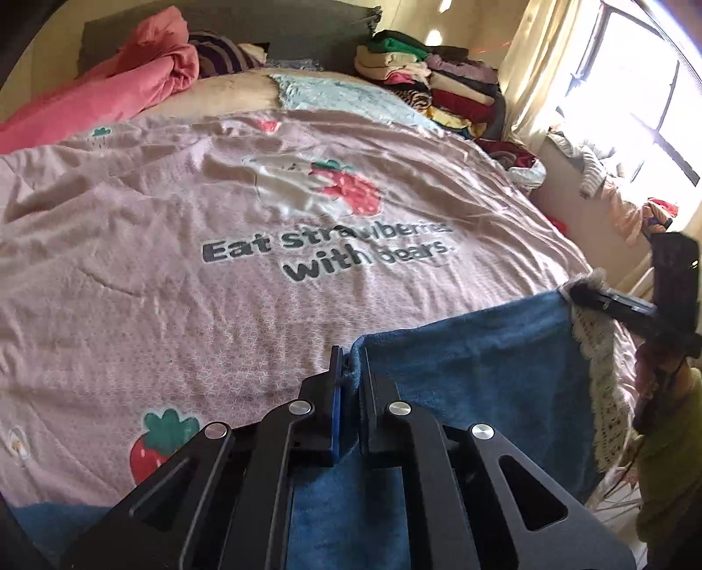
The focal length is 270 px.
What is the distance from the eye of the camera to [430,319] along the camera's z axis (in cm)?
20.1

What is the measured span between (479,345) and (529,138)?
6.085 ft

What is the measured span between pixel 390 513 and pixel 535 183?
5.326ft

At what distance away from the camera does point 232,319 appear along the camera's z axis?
0.520 feet

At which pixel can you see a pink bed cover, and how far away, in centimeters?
[220, 211], 21.2 centimeters

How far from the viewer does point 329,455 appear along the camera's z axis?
0.07m

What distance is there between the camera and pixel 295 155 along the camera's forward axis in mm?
301

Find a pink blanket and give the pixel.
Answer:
(110, 97)

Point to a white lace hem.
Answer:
(601, 395)

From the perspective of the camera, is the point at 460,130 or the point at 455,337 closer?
the point at 455,337

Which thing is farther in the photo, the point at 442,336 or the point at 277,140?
the point at 277,140

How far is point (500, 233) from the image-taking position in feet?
1.03

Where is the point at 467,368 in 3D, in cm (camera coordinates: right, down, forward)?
(7.3, 4.9, 14.9)

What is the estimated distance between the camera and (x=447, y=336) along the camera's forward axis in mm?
157

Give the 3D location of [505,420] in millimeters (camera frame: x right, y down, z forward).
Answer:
(101, 84, 137)

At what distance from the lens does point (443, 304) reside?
8.46 inches

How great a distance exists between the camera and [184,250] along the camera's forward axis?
7.00 inches

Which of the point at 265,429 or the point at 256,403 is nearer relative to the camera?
the point at 265,429

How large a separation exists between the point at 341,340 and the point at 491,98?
1.96 metres

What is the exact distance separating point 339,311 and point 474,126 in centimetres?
186.6
